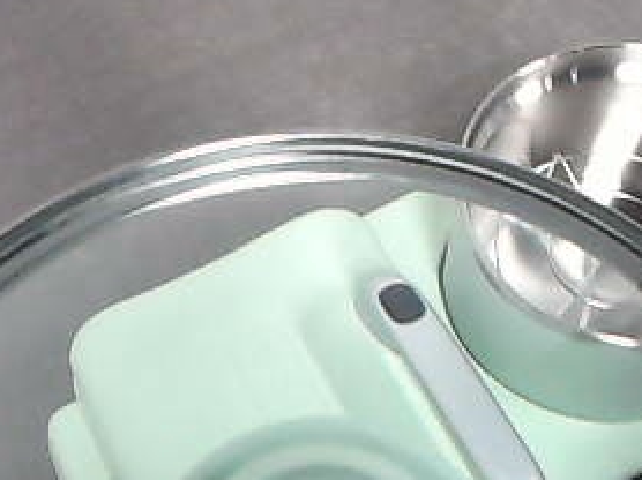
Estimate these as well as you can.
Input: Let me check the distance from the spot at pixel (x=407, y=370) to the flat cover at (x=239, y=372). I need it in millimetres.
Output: 77 mm
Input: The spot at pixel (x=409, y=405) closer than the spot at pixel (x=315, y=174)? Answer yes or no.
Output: No
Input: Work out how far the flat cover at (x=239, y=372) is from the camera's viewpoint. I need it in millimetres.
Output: 476 mm
